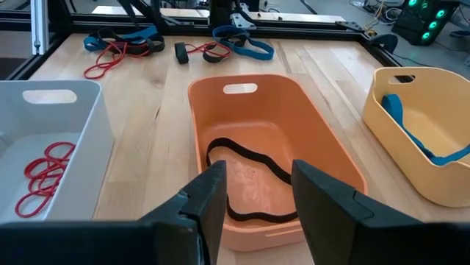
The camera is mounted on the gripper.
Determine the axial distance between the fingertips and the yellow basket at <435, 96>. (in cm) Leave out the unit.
28.2
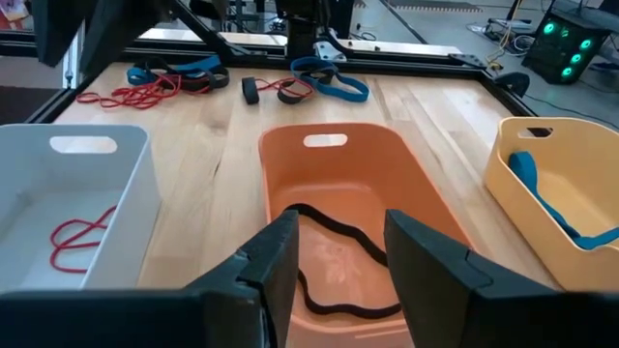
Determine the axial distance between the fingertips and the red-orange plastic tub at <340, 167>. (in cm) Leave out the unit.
23.9
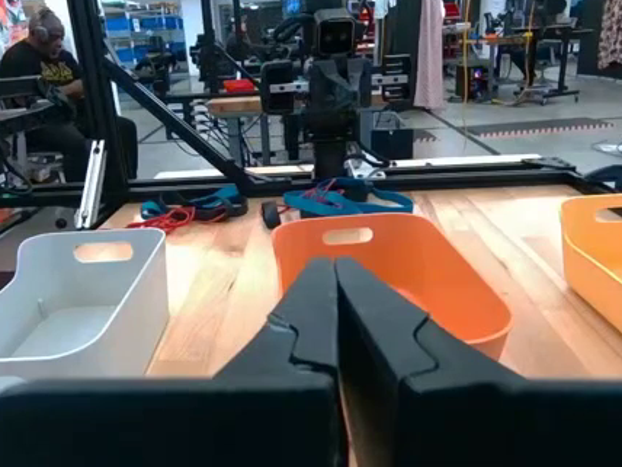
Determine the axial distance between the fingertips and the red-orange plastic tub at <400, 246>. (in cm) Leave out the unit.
30.5
